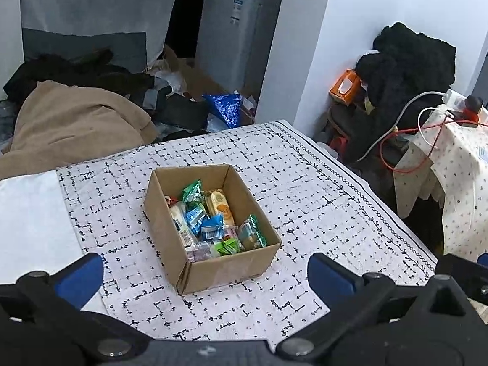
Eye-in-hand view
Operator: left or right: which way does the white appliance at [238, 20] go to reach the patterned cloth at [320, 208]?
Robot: Right
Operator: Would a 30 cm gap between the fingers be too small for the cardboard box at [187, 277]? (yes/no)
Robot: No
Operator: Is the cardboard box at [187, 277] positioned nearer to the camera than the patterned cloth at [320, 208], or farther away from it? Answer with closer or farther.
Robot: Closer
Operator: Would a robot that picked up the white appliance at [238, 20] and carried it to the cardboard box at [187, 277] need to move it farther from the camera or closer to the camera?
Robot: Closer
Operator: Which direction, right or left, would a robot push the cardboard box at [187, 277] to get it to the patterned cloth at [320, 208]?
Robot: Right
